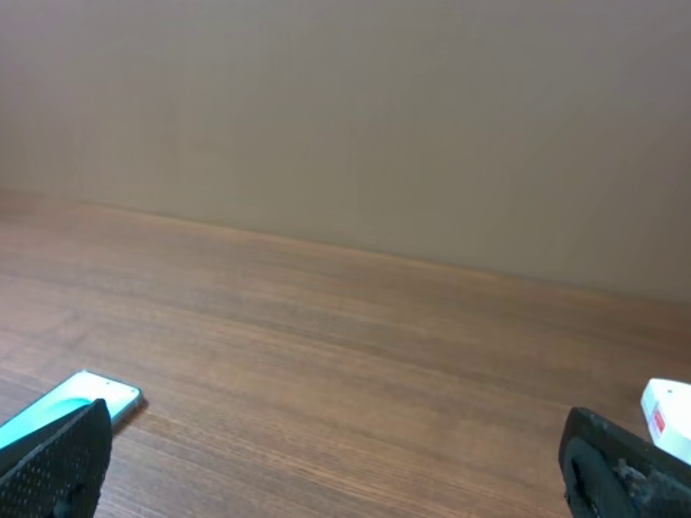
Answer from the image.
Camera distance of the spot at [585, 443]?
=> 8.7 cm
The spot at [183, 190] and the spot at [97, 36]: distance?
=> 24.7 cm
how far apart the spot at [79, 289] and the spot at [184, 76]
=> 32.4 cm
Of the two, the spot at [183, 190] and the spot at [428, 341], which is closest to the camera?
=> the spot at [428, 341]
the depth at the spot at [184, 76]?
=> 64.3 cm
Is it more than 40 cm from the camera to the spot at [97, 36]? Answer yes or no.
=> yes
